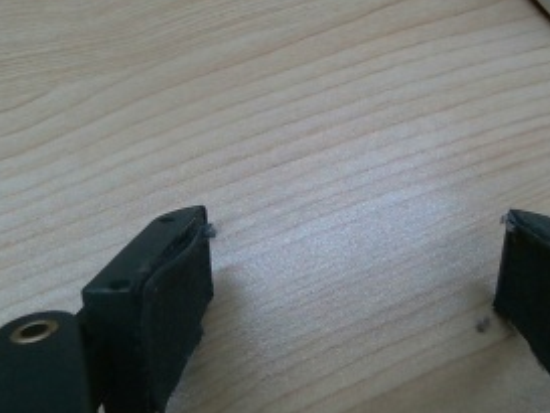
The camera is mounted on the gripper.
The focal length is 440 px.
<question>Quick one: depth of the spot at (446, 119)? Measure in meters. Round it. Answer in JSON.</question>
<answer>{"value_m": 0.13}</answer>
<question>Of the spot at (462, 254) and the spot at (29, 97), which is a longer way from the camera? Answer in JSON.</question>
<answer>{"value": "spot at (29, 97)"}</answer>
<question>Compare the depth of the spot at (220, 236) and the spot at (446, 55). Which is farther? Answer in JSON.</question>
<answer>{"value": "spot at (446, 55)"}</answer>
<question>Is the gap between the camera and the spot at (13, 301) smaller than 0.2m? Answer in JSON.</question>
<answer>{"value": true}</answer>
